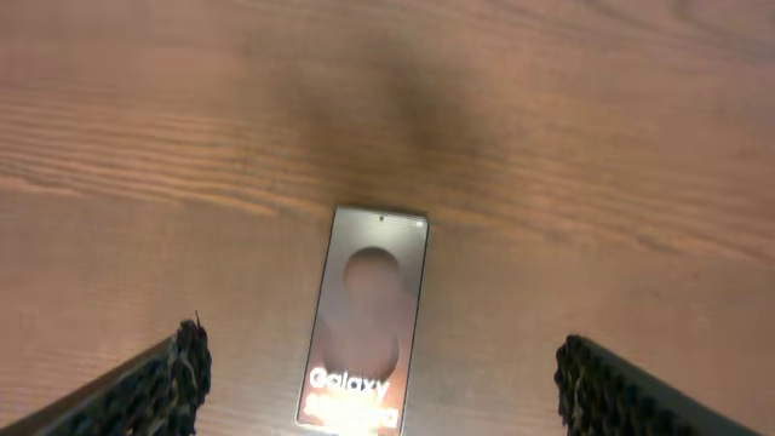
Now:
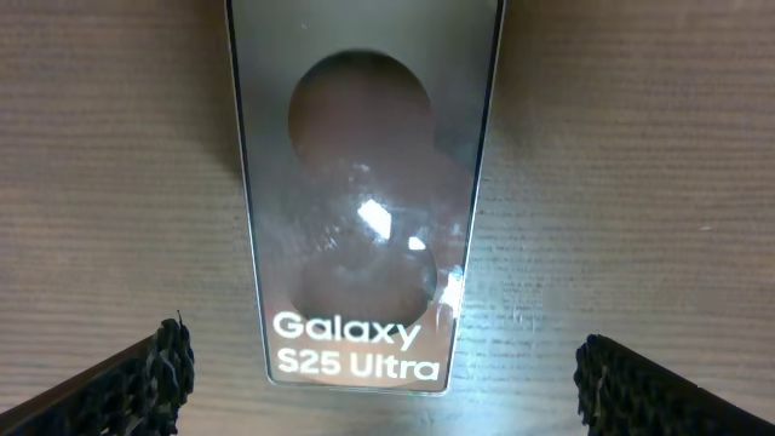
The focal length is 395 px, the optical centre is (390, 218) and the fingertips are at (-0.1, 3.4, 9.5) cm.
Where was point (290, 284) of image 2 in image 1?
[325, 349]
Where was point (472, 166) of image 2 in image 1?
[416, 295]
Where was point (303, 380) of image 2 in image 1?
[315, 422]
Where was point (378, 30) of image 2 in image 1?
[383, 239]
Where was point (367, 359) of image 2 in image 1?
[356, 406]
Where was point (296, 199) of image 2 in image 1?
[339, 305]
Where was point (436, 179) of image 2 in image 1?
[401, 301]
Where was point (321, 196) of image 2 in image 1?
[351, 307]
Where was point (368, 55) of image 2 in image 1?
[378, 249]
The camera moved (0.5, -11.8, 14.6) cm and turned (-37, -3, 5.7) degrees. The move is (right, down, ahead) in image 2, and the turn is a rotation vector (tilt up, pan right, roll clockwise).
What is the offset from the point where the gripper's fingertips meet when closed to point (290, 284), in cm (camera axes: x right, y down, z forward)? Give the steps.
Match in image 1: (325, 349)
Lens distortion: small
Without the rotation = (325, 349) rotated by (37, 3, -5.7) degrees = (347, 90)
Disparity in y = 90 − 284 = -194 px
Pixels from centre = 90 − 218 = -128 px
Depth = (focal length × move down − pixels from centre × move ahead) ÷ disparity = (395 × (-11.8) − (-128) × 14.6) ÷ (-194) = (-4661 − (-1868.8)) ÷ (-194) = -2792.2 ÷ (-194) = 14.4 cm
Right of the camera = (x − centre x) × depth ÷ focal length = (290 − 390) × 14.4 ÷ 395 = -3.6 cm
Down from the camera = (y − centre y) × depth ÷ focal length = (284 − 218) × 14.4 ÷ 395 = 2.4 cm
Offset = (right, down, depth) − fingertips = (-3.6, 2.4, 14.4) − (-0.1, 3.4, 9.5) = (-3.5, -1.0, 4.9) cm
Between the fingers? no
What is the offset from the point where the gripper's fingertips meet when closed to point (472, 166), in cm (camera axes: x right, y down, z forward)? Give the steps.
Match in image 1: (416, 295)
Lens distortion: small
Without the rotation = (416, 295) rotated by (37, 3, -5.7) degrees = (435, 21)
Disparity in y = 21 − 166 = -145 px
Pixels from centre = 21 − 218 = -197 px
Depth = (focal length × move down − pixels from centre × move ahead) ÷ disparity = (395 × (-11.8) − (-197) × 14.6) ÷ (-145) = (-4661 − (-2876.2)) ÷ (-145) = -1784.8 ÷ (-145) = 12.3 cm
Right of the camera = (x − centre x) × depth ÷ focal length = (472 − 390) × 12.3 ÷ 395 = 2.6 cm
Down from the camera = (y − centre y) × depth ÷ focal length = (166 − 218) × 12.3 ÷ 395 = -1.6 cm
Offset = (right, down, depth) − fingertips = (2.6, -1.6, 12.3) − (-0.1, 3.4, 9.5) = (2.7, -5.0, 2.8) cm
Between the fingers? no
